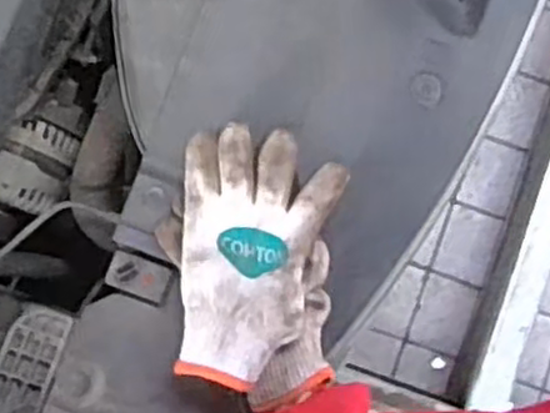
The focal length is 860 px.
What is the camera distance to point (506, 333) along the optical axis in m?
1.65

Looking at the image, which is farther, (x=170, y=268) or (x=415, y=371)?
(x=415, y=371)

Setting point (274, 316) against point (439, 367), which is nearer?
point (274, 316)

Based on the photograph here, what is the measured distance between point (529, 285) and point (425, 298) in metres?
0.22

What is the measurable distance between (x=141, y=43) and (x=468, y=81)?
0.27 m

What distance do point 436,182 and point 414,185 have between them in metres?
0.02

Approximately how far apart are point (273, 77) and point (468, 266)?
48.41 inches

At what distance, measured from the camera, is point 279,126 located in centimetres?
68.0

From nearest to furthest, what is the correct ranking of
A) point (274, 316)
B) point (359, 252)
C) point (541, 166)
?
point (274, 316), point (359, 252), point (541, 166)

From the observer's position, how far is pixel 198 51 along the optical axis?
2.207ft

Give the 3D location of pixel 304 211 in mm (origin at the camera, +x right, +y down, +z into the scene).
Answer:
(22, 4, 649)

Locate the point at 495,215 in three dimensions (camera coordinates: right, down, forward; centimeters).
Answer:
(46.3, 1.9, 181.3)

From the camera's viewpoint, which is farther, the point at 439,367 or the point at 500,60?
the point at 439,367

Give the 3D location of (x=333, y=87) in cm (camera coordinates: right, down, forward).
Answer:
(4.6, -9.5, 69.4)

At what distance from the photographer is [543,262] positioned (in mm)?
1653

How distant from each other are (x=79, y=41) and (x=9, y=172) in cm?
14.5

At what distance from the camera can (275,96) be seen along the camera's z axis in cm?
67.8

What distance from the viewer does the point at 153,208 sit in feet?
2.22

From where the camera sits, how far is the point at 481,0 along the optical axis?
2.384 feet

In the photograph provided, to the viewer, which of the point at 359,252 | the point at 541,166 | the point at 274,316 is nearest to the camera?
the point at 274,316

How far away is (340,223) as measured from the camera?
28.15 inches

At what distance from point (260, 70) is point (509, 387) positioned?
46.14 inches

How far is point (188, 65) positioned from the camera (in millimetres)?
671
